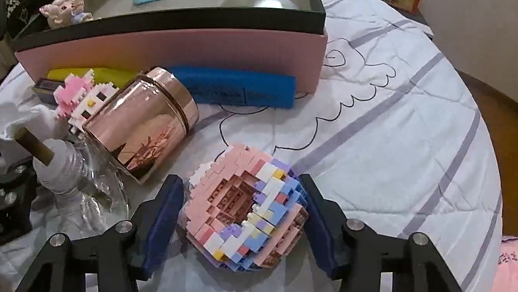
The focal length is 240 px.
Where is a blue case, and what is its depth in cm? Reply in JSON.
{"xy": [237, 90], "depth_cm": 14.5}
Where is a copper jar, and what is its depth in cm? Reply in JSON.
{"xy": [144, 126], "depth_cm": 11.0}
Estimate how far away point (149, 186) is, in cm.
12.4
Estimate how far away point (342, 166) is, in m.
0.12
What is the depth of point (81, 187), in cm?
9.0
